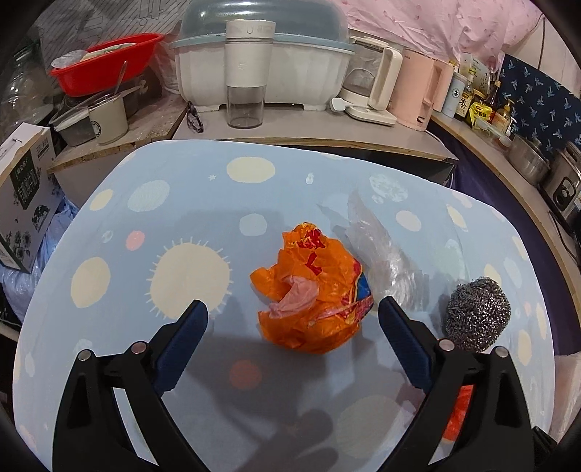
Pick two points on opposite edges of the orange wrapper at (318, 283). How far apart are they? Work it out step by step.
True size ≈ 6.0 cm
Endpoints: (272, 342), (345, 249)
Size in the image = √((345 − 272)² + (342 − 249)²) = 118 px
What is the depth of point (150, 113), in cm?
40.5
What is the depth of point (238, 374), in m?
0.110
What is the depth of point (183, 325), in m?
0.082
